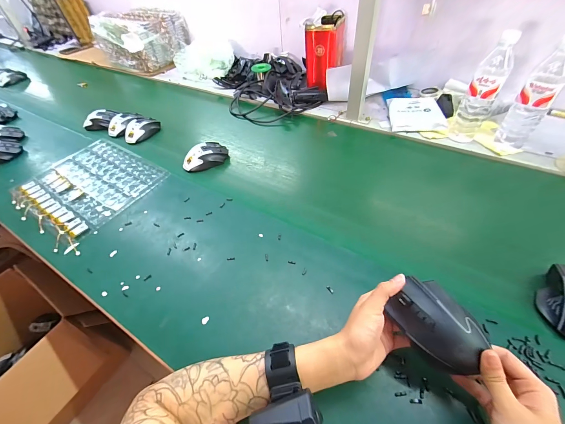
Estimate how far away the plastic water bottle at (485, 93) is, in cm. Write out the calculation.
Edge pixels: (514, 29), (457, 141)
Actual size ≈ 28.3 cm
Size in the image = sqrt((514 - 457)^2 + (141 - 29)^2) = 126 px
Focal length ≈ 260 px
Depth = focal length * actual size / size in the image = 260 * 28.3 / 126 = 58.4 cm
